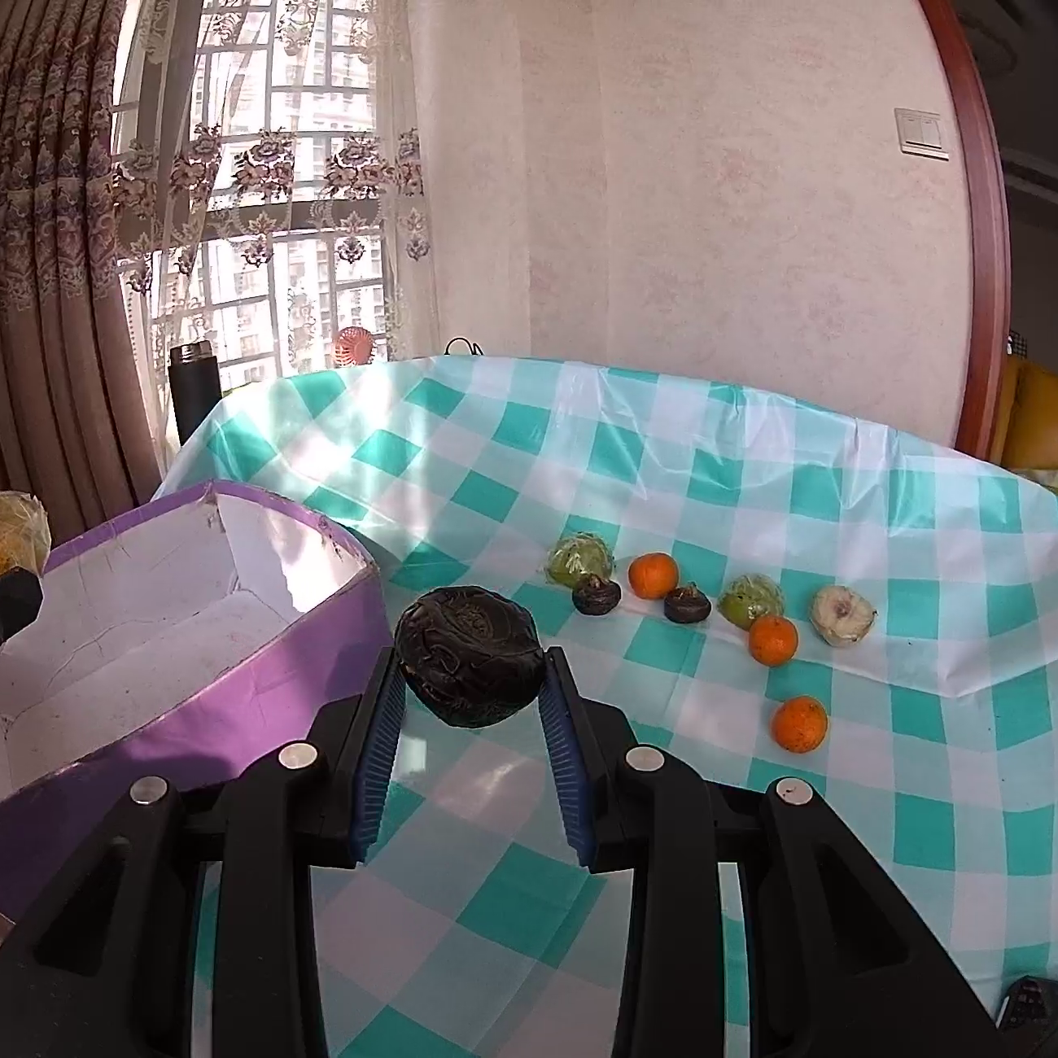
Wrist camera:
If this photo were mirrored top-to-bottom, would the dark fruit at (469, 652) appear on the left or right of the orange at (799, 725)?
left
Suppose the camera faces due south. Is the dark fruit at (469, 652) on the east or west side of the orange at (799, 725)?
east
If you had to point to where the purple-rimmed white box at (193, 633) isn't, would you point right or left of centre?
right
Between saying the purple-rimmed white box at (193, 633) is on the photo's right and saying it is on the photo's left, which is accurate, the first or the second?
the second
